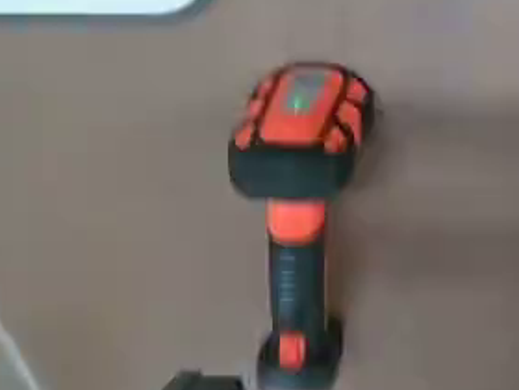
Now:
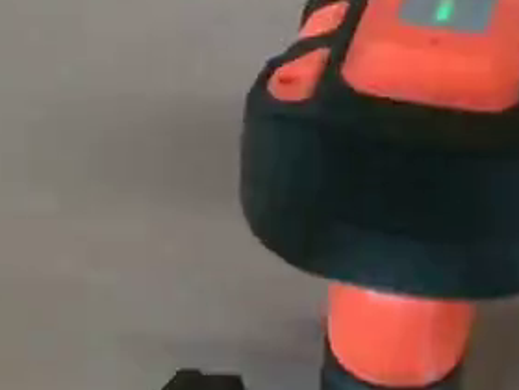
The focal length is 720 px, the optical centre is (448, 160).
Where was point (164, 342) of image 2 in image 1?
[209, 243]
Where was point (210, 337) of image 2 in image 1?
[230, 238]
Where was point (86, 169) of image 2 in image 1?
[165, 169]
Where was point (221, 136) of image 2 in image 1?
[223, 148]
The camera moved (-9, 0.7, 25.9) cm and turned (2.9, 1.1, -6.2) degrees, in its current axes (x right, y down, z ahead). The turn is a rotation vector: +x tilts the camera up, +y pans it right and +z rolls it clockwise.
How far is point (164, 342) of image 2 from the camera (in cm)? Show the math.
Match in image 1: (209, 243)
Lens distortion: small
With the camera's turn undone = (209, 243) rotated by (-2.9, -1.1, 6.2) degrees = (182, 253)
Shift in y = 253 - 342 = -89 px
Pixels from centre = 253 - 160 = 93 px
Depth = (focal length × move down - pixels from centre × move ahead) / shift = (720 × 0.7 - 93 × 25.9) / (-89) = (504 - 2408.7) / (-89) = -1904.7 / (-89) = 21.4 cm
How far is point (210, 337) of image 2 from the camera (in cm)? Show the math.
Match in image 1: (230, 238)
Lens distortion: small
With the camera's turn undone = (230, 238) rotated by (-2.9, -1.1, 6.2) degrees = (204, 251)
Shift in y = 251 - 337 = -86 px
Pixels from centre = 251 - 160 = 91 px
Depth = (focal length × move down - pixels from centre × move ahead) / shift = (720 × 0.7 - 91 × 25.9) / (-86) = (504 - 2356.9) / (-86) = -1852.9 / (-86) = 21.5 cm
